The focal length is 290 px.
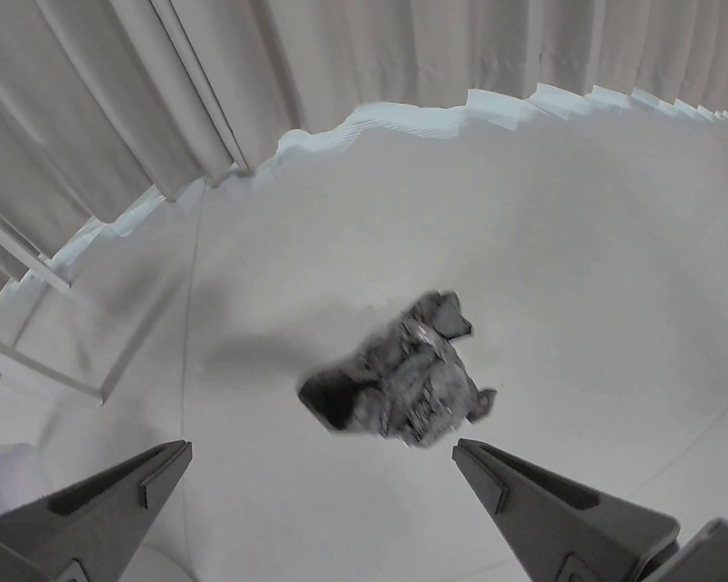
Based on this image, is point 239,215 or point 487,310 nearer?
point 487,310

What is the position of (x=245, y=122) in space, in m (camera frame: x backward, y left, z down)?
(-0.431, 0.198, -0.299)

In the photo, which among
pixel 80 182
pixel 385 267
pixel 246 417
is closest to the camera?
pixel 246 417

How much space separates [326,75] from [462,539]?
0.68m

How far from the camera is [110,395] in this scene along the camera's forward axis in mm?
296

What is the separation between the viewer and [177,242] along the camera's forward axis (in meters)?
0.46

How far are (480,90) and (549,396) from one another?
63.2cm

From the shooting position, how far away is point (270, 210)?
0.46 m

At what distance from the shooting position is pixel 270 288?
0.37 meters

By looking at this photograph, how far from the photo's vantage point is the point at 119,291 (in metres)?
0.41

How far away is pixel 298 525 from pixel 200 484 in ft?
0.39

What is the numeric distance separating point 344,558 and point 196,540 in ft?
0.52

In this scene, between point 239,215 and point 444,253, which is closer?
point 444,253

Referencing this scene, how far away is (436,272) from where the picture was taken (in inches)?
13.88

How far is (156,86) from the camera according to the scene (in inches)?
13.23

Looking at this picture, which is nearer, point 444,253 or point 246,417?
point 246,417

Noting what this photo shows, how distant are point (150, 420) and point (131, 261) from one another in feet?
1.13

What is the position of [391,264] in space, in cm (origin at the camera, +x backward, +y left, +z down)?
(-36.6, -3.5, -3.4)

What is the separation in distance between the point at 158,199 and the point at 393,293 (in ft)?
2.00

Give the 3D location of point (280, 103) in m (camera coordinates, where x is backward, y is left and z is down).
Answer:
(-0.488, 0.152, -0.370)

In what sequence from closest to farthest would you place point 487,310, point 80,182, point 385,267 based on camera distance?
point 487,310
point 385,267
point 80,182

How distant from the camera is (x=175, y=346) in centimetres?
33.3

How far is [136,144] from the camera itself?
1.305ft
